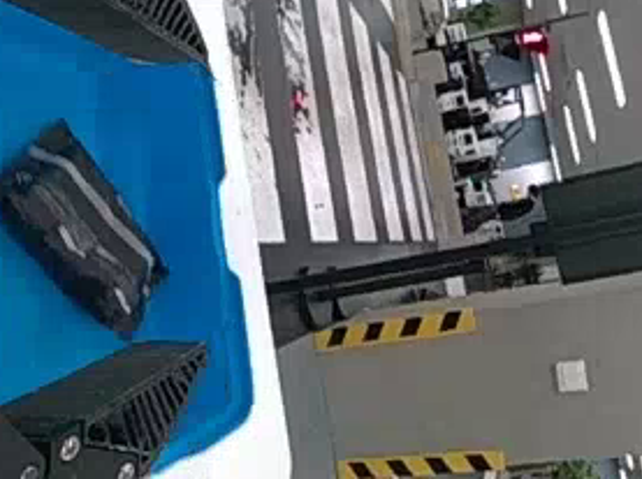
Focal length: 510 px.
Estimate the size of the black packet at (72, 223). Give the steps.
Real size ~ 13.6 cm
Opposite edges: (22, 156), (143, 317)
Size in pixels = sqrt((143 - 22)**2 + (317 - 156)**2) = 201 px
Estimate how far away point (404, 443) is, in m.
2.35
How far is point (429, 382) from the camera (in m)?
2.35
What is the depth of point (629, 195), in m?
1.57
